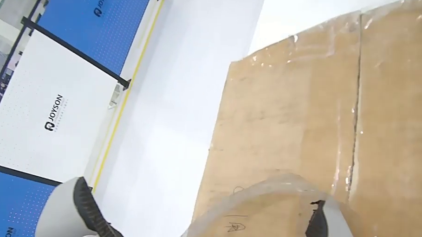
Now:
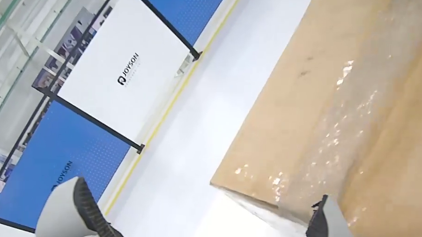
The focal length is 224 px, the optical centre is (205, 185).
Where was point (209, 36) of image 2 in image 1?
[134, 63]
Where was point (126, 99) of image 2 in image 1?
[60, 144]
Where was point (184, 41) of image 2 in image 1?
[109, 72]
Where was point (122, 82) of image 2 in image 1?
[51, 128]
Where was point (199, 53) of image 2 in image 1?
[128, 81]
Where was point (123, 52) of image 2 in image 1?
[45, 96]
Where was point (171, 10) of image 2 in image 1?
[88, 44]
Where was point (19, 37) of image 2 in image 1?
out of view
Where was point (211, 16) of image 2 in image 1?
[132, 43]
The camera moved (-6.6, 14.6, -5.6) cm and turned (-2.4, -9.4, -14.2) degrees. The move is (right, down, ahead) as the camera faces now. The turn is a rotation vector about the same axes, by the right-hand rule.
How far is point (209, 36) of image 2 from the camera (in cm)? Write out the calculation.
Match in image 1: (134, 63)
Lens distortion: small
Without the rotation = (134, 63) rotated by (2.4, 9.4, 14.2) degrees = (204, 45)
Shift in y = 45 - 36 = 9 px, too small to triangulate
Depth by eye ~ 289.5 cm
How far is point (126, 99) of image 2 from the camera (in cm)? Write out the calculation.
Match in image 1: (60, 144)
Lens distortion: small
Without the rotation = (60, 144) rotated by (2.4, 9.4, 14.2) degrees = (120, 110)
Shift in y = 110 - 99 = 11 px
Pixels from centre = 110 - 185 = -75 px
Depth = (focal length * move down - pixels from centre * move ahead) / shift = (224 * 14.6 - (-75) * (-5.6)) / 11 = (3270.4 - 420) / 11 = 2850.4 / 11 = 259.1 cm
